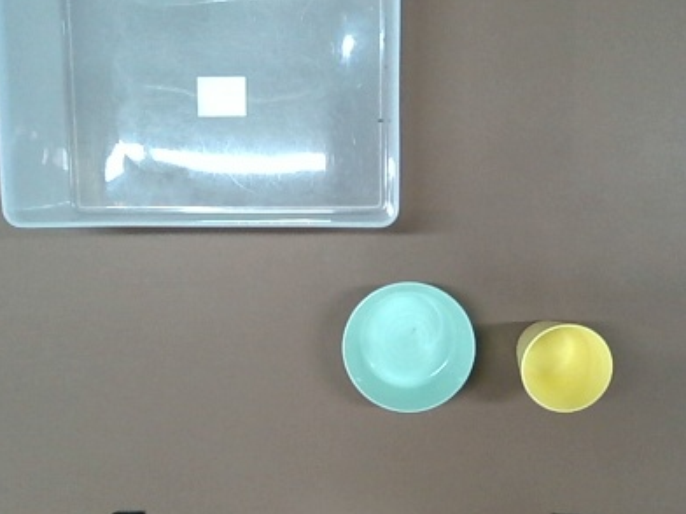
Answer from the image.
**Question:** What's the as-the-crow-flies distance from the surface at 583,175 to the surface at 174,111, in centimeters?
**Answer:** ~38.4 cm.

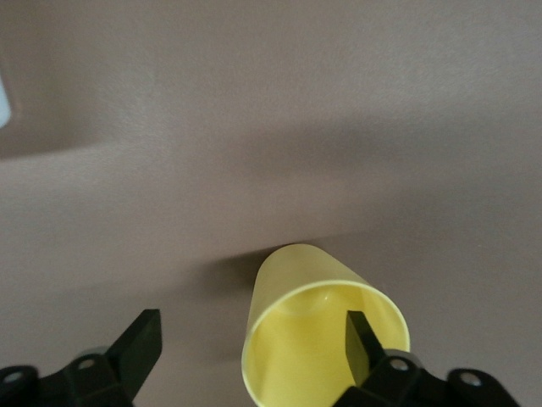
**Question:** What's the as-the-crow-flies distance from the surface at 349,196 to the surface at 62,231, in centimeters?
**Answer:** ~18.1 cm.

